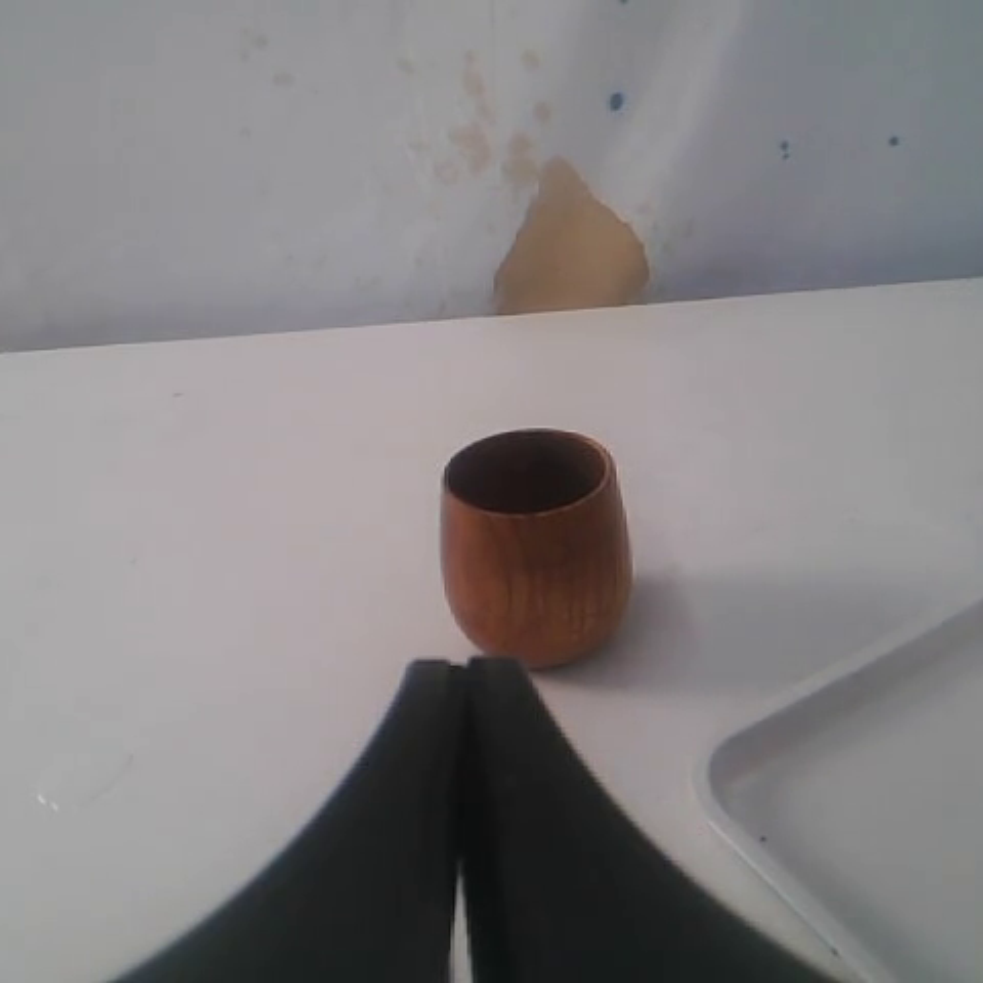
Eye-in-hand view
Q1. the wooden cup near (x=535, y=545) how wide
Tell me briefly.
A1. Approximately 72 millimeters.

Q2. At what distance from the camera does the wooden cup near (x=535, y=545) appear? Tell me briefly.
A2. Roughly 359 millimeters.

